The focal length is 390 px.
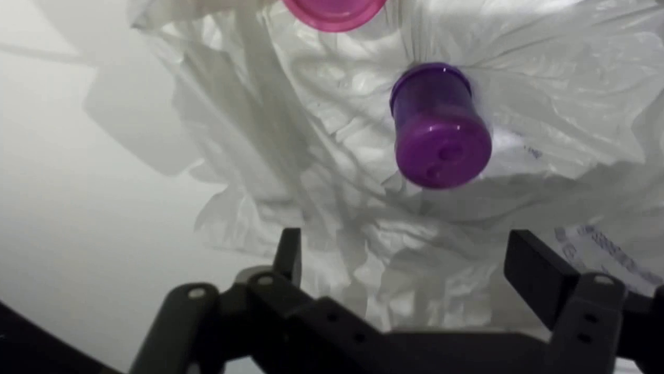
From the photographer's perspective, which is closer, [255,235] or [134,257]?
[255,235]

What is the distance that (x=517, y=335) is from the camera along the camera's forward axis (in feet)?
0.313

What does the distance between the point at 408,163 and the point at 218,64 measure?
0.104 m

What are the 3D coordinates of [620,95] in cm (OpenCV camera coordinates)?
(15.5, -4.9, 20.8)

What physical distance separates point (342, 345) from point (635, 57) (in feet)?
0.705

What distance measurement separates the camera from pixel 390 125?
9.40 inches

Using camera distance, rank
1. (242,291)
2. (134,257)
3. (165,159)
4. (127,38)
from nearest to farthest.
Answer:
(242,291)
(127,38)
(165,159)
(134,257)

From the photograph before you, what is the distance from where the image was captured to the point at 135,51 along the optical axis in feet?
0.855

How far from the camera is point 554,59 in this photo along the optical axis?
0.677ft

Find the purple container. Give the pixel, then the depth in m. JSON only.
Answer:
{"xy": [441, 129], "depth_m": 0.178}

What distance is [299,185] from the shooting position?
23.3cm

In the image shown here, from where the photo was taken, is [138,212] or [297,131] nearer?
[297,131]

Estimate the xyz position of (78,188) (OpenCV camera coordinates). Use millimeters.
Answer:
(-234, 1, 355)

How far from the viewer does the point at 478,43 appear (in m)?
0.207

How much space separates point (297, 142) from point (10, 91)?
0.245 metres

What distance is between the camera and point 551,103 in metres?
0.218

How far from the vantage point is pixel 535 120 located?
225 mm

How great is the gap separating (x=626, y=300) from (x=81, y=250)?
46.7 centimetres
